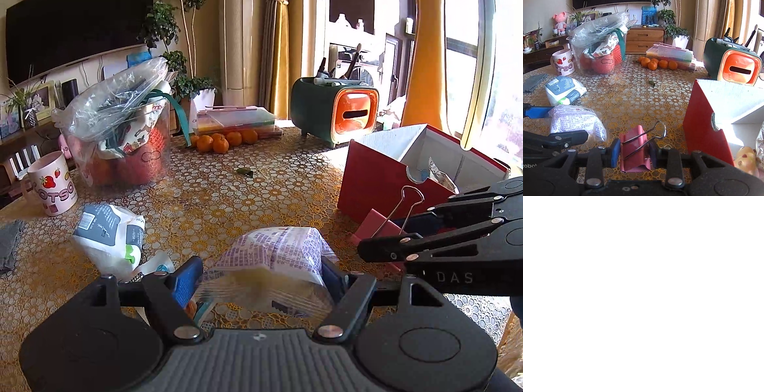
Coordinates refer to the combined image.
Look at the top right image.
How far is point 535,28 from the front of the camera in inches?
65.32

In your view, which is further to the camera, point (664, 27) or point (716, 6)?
point (664, 27)

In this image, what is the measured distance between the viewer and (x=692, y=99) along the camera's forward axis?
9.30 inches

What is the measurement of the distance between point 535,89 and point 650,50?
493 millimetres

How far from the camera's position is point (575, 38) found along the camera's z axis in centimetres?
41.0

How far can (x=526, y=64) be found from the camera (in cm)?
173.1

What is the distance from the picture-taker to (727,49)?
33.4 cm

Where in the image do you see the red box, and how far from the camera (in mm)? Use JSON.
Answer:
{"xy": [703, 124], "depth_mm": 184}

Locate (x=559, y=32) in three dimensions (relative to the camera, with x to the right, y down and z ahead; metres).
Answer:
(-1.296, -1.063, 1.706)

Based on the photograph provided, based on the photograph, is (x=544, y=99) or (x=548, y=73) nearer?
(x=544, y=99)

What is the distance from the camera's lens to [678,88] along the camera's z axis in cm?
40.9

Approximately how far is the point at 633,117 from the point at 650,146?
195 mm

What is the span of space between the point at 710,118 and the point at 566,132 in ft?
0.571

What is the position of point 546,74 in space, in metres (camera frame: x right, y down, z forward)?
(-0.423, -0.113, 0.491)

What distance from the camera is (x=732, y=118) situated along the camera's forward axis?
27.6 cm

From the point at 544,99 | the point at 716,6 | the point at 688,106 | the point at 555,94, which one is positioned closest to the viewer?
the point at 688,106

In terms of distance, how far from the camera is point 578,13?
1.579 meters

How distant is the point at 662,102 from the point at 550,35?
7.892 feet
